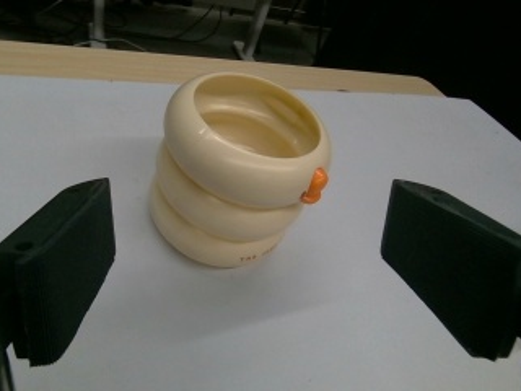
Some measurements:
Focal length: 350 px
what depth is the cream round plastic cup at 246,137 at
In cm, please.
26.6 centimeters
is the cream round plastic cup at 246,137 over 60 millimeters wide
Yes
